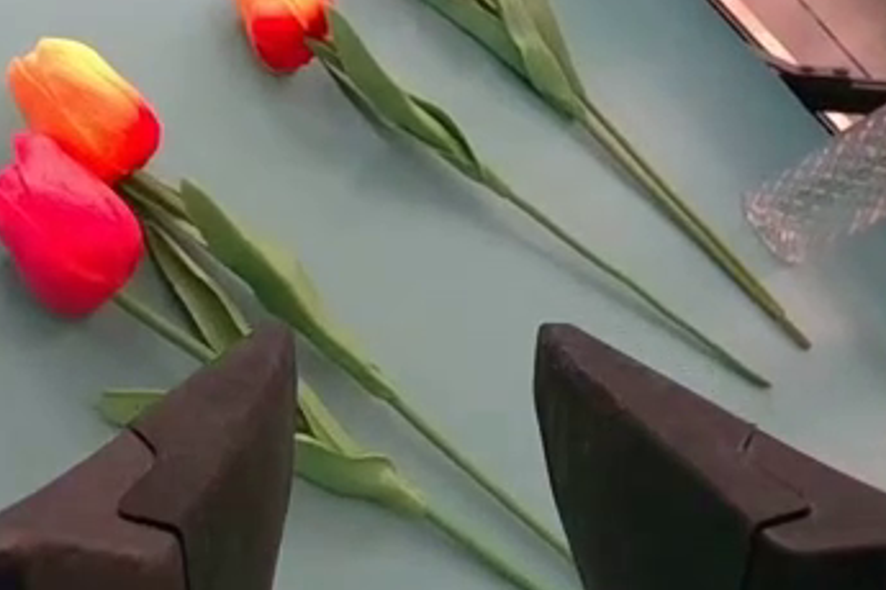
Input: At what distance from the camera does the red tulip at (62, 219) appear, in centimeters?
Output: 21 cm.
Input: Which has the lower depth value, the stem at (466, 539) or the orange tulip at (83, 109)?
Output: The orange tulip.
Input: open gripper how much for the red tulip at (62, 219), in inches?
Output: 1 in.
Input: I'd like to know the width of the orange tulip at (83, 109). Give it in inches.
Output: 1 in.
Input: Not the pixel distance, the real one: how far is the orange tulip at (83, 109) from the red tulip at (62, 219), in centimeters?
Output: 3 cm.
